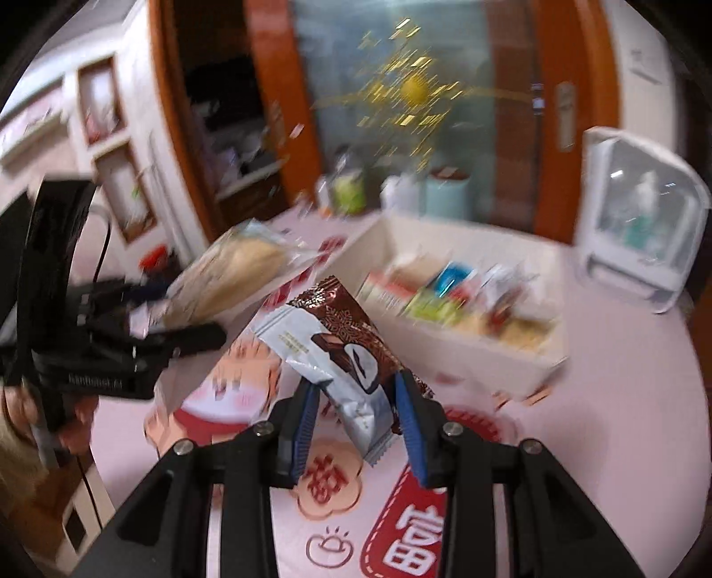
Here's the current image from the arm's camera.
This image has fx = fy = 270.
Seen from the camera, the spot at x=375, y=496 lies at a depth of 218 millimeters.
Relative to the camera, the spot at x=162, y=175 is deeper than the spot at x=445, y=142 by 584 millimeters.
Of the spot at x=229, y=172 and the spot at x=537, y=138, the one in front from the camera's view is the spot at x=537, y=138.
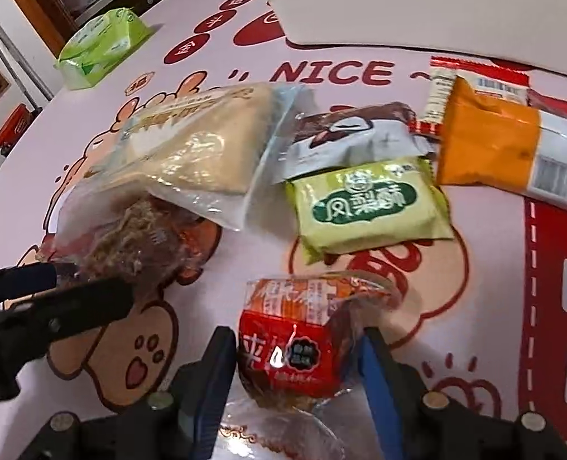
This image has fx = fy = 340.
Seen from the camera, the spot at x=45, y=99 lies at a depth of 1190 millimeters.
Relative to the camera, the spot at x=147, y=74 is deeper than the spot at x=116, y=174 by 166 millimeters.
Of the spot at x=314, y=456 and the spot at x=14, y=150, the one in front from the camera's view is the spot at x=314, y=456.
